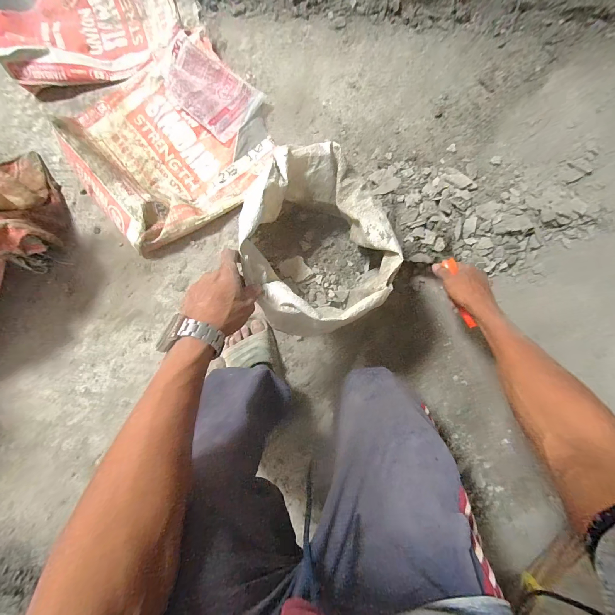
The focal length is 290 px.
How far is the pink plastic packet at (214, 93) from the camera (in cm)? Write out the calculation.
Edge pixels: (166, 54), (248, 120)
Physical span ≈ 26.2 cm
Span in the image = sqrt((248 - 166)^2 + (120 - 54)^2) = 105 px
Distance = focal length * physical span / span in the image = 290 * 26.2 / 105 = 72.4 cm
